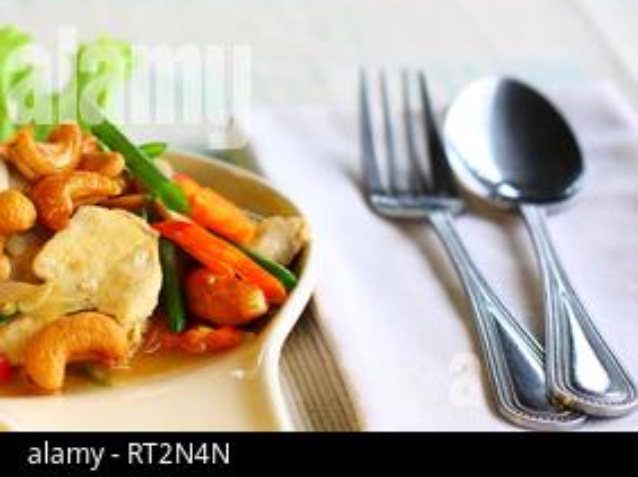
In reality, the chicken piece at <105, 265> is 3 centimeters wide.
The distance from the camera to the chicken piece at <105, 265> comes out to 70 centimeters.
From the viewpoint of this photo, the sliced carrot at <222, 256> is 71 centimeters away.
